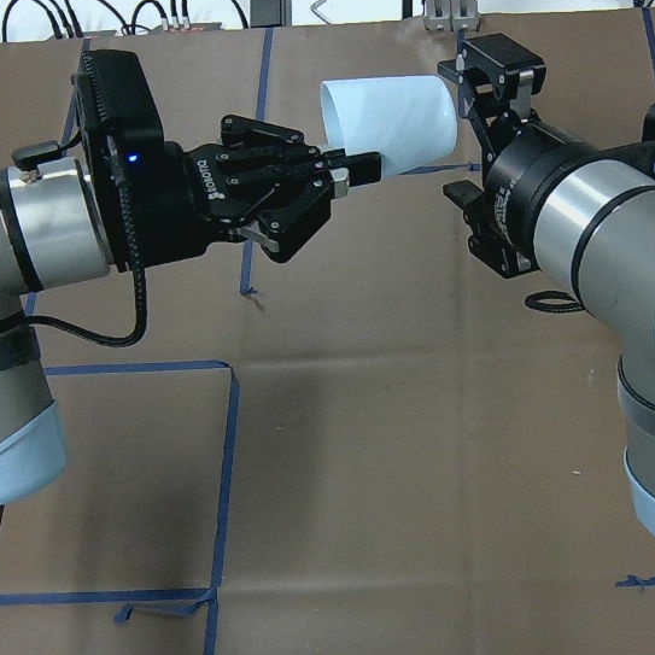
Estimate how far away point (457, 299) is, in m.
0.910
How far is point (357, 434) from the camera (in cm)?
85.7
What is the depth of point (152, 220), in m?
0.506
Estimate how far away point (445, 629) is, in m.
0.772
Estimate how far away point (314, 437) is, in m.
0.858
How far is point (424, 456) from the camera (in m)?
0.840
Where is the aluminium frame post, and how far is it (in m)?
(450, 4), 1.034 m
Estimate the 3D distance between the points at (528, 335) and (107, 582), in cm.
48.3
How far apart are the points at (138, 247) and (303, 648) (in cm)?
42.2
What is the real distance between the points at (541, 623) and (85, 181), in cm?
53.1
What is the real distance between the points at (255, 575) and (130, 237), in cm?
40.6
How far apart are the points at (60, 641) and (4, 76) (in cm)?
73.3
